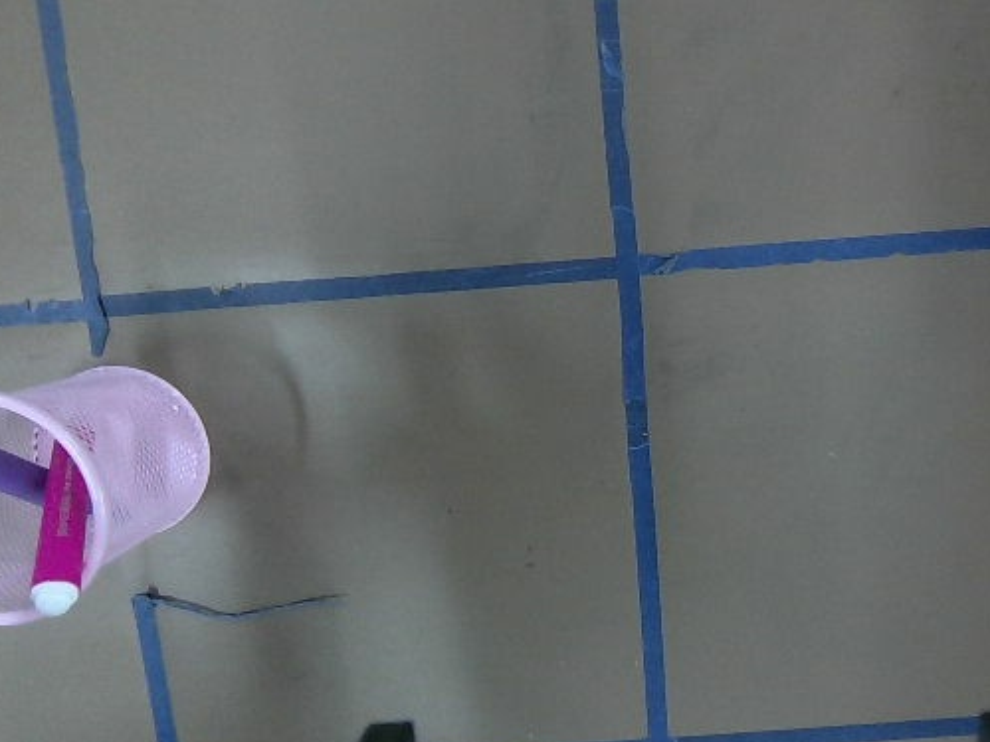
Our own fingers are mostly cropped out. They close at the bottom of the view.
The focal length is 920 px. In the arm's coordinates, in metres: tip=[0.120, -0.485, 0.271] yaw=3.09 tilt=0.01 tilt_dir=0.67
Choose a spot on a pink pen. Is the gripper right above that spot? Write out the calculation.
Pink pen: pixel (62, 531)
Where the gripper would land: (653, 462)
Error right in the image: about -0.228 m
Error up in the image: about -0.007 m
Image right, in the arm's axes = (cos(yaw), sin(yaw)) = (cos(3.09), sin(3.09)) = (-0.999, 0.052)
Image up, in the arm's axes = (-sin(yaw), cos(yaw)) = (-0.052, -0.999)
Move = error right * image right + error up * image up = -0.228 * (-0.999, 0.052) + (-0.007) * (-0.052, -0.999) = (0.228, -0.005) m
Goal = tip + move = (0.120, -0.485) + (0.228, -0.005) = (0.348, -0.490) m
Distance to move = sqrt(0.228^2 + (-0.005)^2) = 0.228 m
Lined up (within 0.02 m)? 0.228 >= 0.02, so no
